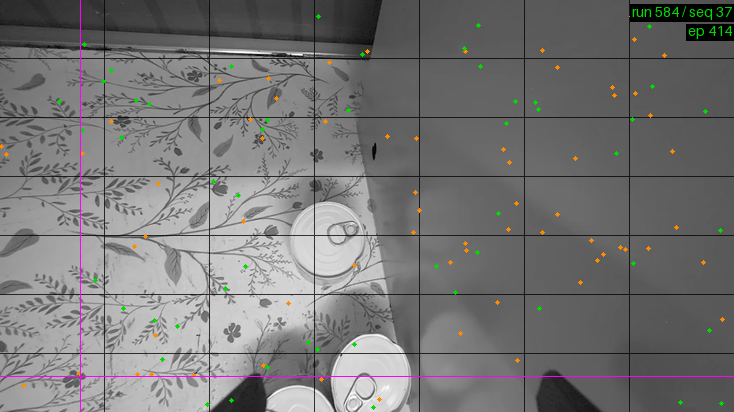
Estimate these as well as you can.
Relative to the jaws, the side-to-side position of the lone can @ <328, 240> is 0.07m to the left.
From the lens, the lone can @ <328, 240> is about 0.30m away.
